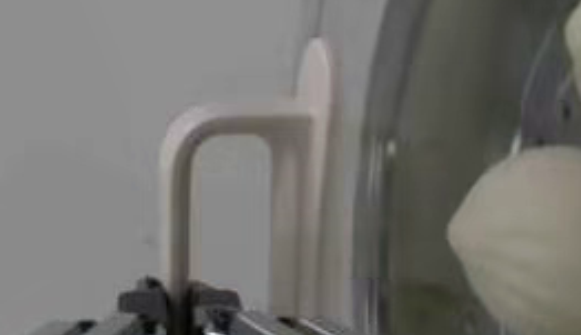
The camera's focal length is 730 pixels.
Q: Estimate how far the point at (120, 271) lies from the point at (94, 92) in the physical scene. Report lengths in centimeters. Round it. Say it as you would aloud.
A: thirteen centimetres
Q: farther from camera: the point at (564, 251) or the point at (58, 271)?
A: the point at (58, 271)
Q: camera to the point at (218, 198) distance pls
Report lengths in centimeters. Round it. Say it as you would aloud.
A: fifty-two centimetres
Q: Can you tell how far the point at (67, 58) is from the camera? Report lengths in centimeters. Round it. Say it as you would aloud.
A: forty-eight centimetres
